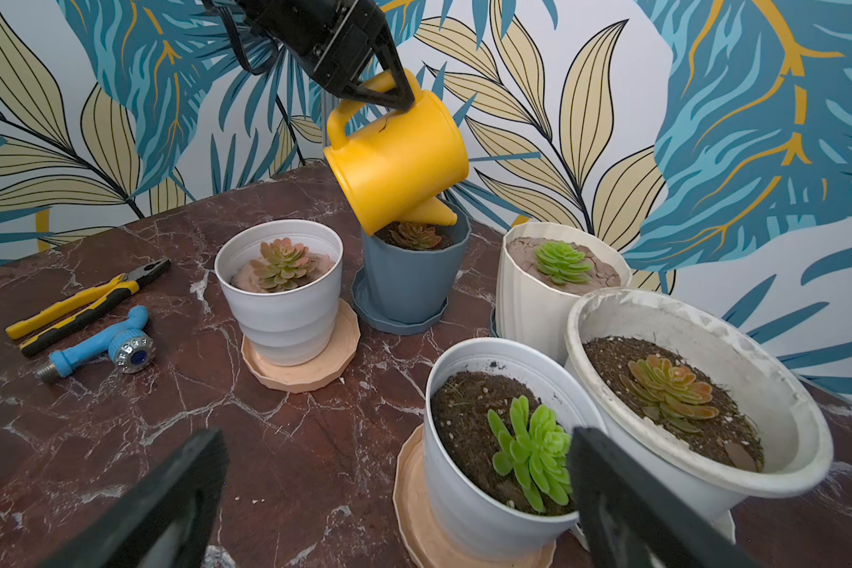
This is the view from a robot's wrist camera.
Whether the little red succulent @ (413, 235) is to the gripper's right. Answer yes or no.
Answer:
Yes.
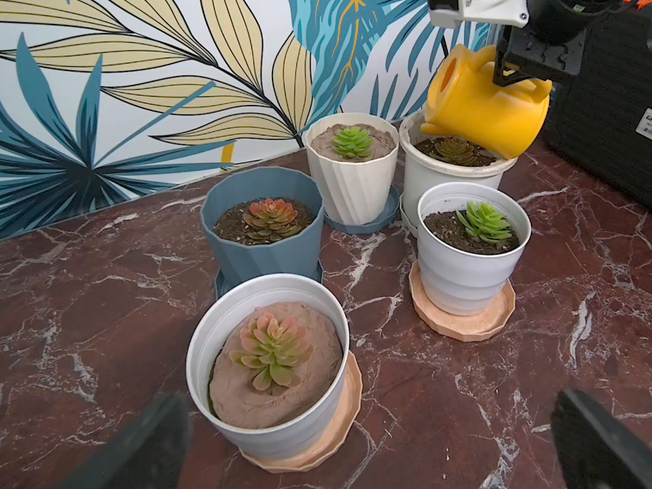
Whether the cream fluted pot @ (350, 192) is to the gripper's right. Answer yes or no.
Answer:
No.
